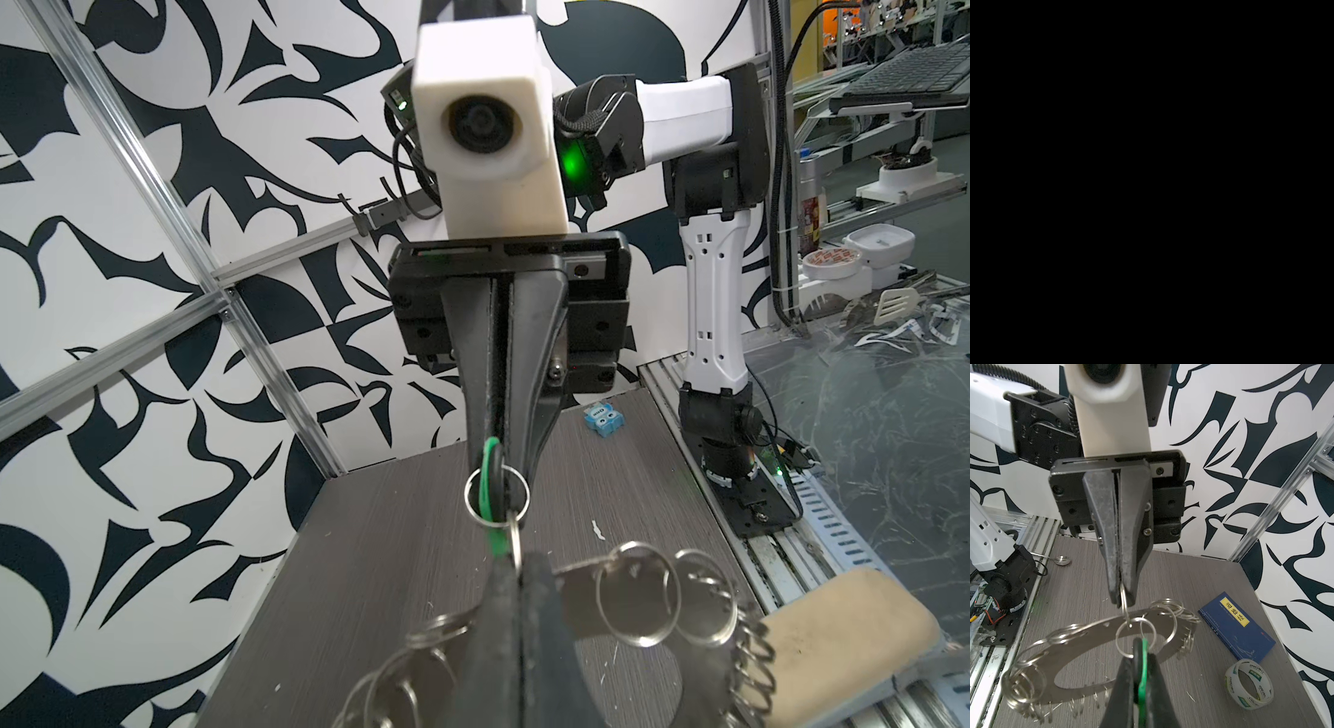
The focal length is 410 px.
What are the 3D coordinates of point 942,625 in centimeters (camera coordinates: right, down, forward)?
(41.0, 21.9, 33.8)

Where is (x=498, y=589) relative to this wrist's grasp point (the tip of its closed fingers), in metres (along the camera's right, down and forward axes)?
(-0.004, -0.006, -0.015)

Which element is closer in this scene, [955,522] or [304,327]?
[955,522]

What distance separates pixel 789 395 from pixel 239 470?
0.948 meters

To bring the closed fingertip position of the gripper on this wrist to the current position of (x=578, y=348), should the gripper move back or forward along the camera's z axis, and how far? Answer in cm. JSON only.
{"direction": "forward", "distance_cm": 8.8}

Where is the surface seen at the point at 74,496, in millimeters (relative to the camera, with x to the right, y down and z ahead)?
(-503, 151, 552)

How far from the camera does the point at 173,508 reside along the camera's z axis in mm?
657

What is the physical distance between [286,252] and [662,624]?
815 millimetres

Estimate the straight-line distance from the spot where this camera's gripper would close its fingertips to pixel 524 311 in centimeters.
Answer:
8.0

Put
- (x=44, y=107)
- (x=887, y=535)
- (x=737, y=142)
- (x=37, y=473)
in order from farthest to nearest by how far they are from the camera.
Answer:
1. (x=44, y=107)
2. (x=37, y=473)
3. (x=887, y=535)
4. (x=737, y=142)

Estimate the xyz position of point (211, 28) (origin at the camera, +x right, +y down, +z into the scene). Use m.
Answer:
(-0.415, -0.479, 0.640)

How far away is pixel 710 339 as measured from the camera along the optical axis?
45.7 centimetres

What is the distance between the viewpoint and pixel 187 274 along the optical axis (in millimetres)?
775

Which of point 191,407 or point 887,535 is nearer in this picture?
point 887,535

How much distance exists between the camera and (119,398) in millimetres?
625

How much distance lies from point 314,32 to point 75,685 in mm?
844

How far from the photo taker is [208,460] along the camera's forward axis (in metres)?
0.727

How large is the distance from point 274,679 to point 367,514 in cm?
25.6

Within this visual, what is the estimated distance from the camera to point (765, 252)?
718 millimetres

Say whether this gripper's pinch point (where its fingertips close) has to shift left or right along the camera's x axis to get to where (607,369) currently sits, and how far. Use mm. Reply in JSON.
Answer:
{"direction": "right", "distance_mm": 49}

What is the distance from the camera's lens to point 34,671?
48.6 centimetres

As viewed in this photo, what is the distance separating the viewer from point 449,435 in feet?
3.093

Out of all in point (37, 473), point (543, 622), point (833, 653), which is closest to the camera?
point (543, 622)

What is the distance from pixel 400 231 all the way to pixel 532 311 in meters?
0.665

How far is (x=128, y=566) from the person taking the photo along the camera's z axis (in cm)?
58.5

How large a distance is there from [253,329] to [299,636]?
0.523m

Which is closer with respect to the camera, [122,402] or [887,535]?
[887,535]
